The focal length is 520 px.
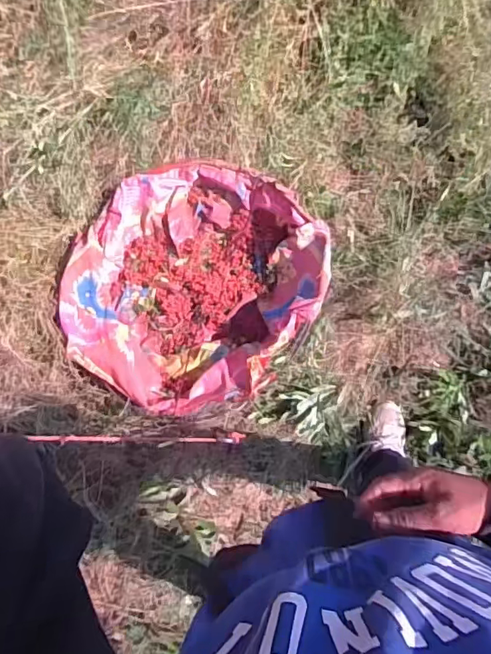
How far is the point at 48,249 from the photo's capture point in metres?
1.36

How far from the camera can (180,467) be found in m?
1.25

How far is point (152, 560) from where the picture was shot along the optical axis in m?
1.29

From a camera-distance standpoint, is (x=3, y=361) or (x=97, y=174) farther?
(x=97, y=174)

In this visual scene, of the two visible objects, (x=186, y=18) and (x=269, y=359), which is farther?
(x=186, y=18)

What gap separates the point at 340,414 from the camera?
1303 mm

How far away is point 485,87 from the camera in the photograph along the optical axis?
4.536ft

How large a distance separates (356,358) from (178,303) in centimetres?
48.3

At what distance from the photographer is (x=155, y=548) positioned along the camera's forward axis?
1285mm

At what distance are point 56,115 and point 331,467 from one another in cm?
114.2

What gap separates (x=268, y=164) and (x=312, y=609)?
1.24 metres

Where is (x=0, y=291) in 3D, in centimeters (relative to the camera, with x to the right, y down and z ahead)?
(-58.0, -8.4, 123.7)

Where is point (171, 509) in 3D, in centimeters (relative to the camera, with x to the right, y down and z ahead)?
(-18.5, 45.5, 130.1)

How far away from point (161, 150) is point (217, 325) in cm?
48.9

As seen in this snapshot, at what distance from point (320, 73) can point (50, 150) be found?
0.74 metres

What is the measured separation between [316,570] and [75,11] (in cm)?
152.4

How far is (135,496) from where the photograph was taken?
1.27 m

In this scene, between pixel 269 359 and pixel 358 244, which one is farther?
pixel 358 244

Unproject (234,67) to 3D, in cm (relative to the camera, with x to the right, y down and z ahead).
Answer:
(-2.9, -67.6, 135.9)

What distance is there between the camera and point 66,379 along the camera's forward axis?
1270 mm

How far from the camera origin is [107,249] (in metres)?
1.35
